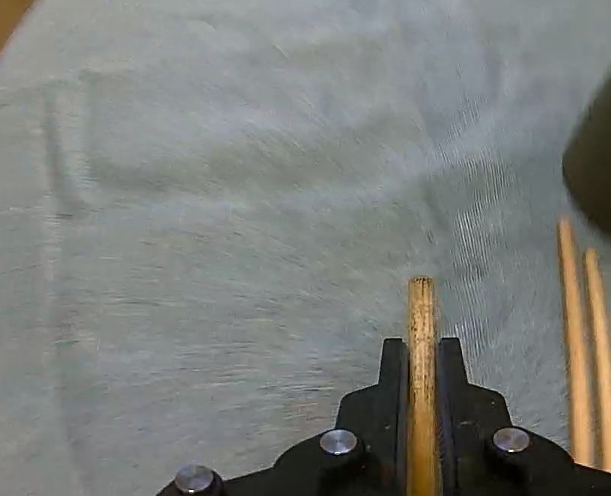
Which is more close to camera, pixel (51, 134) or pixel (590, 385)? Pixel (590, 385).
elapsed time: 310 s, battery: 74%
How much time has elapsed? The elapsed time is 310 s.
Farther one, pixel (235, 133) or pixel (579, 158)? Pixel (235, 133).
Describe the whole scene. The view looks down on a wrinkled, pale cloth covering a surface. Black gripper jaws come in from the bottom edge, with a thin wooden rod between them. Along the right side are two similar thin sticks and part of a dark, rounded object.
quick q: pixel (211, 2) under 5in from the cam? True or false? False.
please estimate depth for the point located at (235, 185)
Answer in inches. Approx. 7.7in.
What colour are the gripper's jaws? Black
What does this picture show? A black gripper holds a wooden stick above a pale grey-blue cloth, with two more sticks and part of a dark object at the right.
